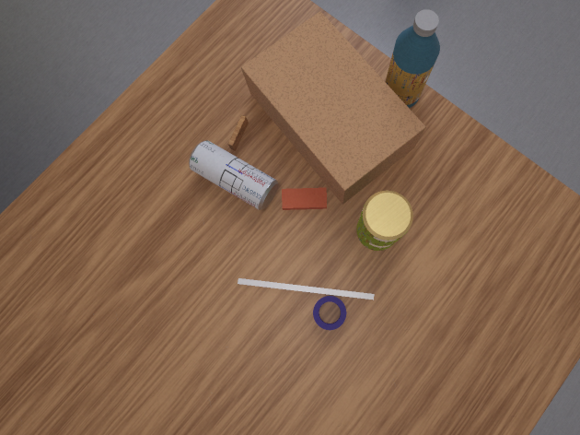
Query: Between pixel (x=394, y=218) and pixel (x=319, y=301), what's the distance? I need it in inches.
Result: 6.9
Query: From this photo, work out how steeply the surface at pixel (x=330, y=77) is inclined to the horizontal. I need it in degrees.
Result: 0
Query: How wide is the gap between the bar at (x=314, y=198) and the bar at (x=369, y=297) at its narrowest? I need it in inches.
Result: 4.5
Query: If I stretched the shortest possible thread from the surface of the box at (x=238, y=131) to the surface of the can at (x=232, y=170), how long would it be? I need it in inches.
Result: 0.5
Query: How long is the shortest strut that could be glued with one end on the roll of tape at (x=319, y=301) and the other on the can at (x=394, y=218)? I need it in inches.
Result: 3.5
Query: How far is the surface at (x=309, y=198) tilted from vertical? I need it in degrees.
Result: 90
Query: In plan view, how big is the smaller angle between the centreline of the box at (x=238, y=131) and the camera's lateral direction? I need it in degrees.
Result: 68
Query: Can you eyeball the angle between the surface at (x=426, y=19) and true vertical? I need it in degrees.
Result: 90
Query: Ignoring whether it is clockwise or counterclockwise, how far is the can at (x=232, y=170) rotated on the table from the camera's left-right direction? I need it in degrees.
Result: 32
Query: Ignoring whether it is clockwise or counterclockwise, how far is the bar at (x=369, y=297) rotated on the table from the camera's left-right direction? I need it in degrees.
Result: 8
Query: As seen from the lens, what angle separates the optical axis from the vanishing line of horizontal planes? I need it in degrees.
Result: 77
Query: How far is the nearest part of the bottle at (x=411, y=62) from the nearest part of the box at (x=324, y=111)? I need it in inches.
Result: 0.7
